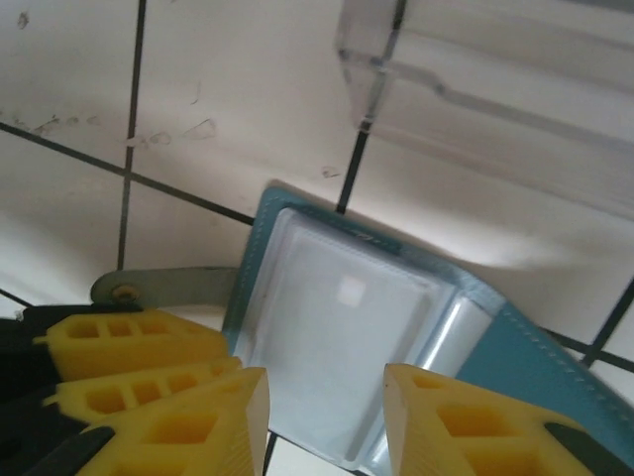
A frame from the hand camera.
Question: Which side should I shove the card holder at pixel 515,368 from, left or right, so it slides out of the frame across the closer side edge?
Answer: Left

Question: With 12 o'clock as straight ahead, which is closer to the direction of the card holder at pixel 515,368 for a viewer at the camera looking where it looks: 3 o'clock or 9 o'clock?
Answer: 3 o'clock

